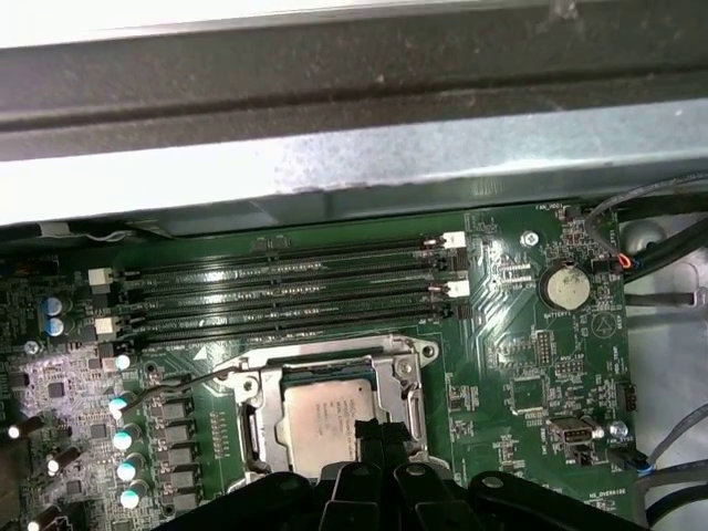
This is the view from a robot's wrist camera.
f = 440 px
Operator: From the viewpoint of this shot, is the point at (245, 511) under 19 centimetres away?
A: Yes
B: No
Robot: A
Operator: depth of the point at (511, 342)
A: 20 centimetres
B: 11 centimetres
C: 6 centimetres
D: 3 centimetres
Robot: A
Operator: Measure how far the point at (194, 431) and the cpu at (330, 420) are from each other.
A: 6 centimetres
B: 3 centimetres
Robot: A
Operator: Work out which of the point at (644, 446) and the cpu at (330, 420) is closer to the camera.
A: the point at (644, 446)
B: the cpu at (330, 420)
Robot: B
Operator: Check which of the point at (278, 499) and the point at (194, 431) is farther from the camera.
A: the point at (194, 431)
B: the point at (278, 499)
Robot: A
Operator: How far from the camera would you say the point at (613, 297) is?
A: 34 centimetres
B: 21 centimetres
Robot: B
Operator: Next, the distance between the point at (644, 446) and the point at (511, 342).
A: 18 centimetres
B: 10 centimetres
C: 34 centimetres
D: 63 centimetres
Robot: B
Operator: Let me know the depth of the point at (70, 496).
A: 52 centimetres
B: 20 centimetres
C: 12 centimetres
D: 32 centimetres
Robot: B
